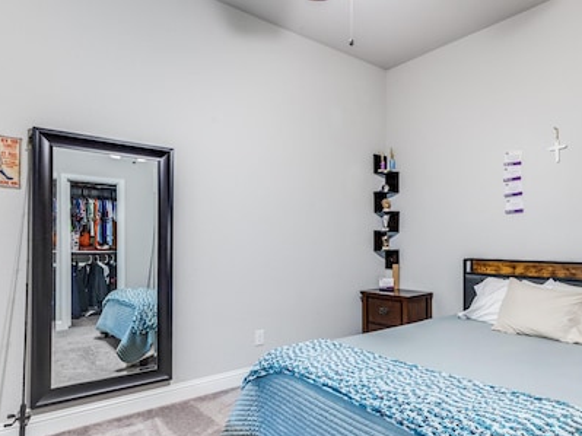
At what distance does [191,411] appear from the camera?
283 centimetres

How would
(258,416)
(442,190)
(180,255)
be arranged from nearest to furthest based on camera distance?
(258,416) < (180,255) < (442,190)

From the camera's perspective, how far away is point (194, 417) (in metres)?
2.73

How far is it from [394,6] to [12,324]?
10.6 ft

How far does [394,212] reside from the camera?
4.15 meters

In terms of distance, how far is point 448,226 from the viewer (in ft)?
12.0

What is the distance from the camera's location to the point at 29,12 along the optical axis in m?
2.71

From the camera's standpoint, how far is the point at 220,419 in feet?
8.80

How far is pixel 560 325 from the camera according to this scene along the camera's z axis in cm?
222

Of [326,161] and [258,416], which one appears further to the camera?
[326,161]

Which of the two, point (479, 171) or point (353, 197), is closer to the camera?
point (479, 171)

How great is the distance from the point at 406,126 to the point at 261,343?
2464 mm

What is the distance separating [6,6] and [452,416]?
3022 mm

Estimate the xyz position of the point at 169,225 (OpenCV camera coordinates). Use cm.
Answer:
(-79, 6, 298)

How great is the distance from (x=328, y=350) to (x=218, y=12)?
2.62 metres

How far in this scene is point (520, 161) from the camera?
312 cm

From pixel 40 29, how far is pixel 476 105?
120 inches

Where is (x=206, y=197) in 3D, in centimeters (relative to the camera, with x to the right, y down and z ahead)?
(-59, -14, 324)

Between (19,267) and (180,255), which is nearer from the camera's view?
(19,267)

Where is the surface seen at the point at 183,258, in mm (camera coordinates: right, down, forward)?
(-736, 298, 3102)

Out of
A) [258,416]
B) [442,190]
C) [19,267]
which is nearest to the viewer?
[258,416]

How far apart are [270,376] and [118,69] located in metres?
2.17

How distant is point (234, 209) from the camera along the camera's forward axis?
335 cm
